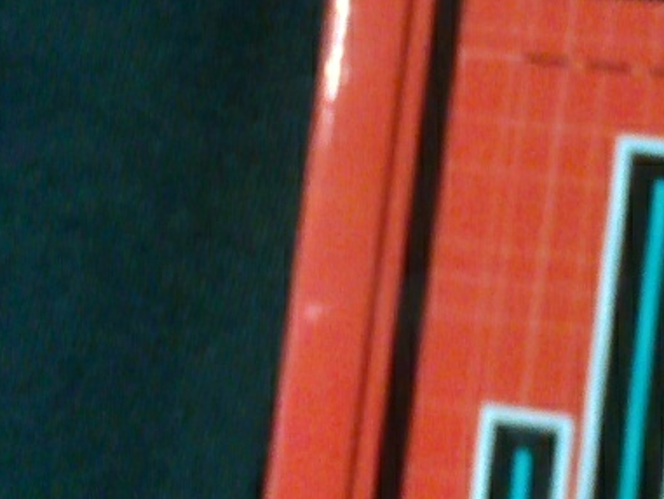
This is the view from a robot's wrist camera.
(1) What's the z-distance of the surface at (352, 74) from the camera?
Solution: The range from the camera to the surface at (352, 74) is 6.9 centimeters.
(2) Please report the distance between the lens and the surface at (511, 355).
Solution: From the lens, the surface at (511, 355) is about 6.7 centimeters away.
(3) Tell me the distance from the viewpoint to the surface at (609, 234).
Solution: The z-distance from the camera to the surface at (609, 234) is 6.6 centimeters.
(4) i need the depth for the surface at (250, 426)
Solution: The camera depth at the surface at (250, 426) is 7.9 centimeters.
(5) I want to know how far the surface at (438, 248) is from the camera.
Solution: The depth of the surface at (438, 248) is 6.8 centimeters.
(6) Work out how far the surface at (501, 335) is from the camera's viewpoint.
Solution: From the viewpoint of this photo, the surface at (501, 335) is 6.7 centimeters away.
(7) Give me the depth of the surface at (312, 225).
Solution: From the lens, the surface at (312, 225) is about 6.9 centimeters away.
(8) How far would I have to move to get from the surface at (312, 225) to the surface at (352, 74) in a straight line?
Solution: The distance from the surface at (312, 225) to the surface at (352, 74) is 1.0 centimeters.
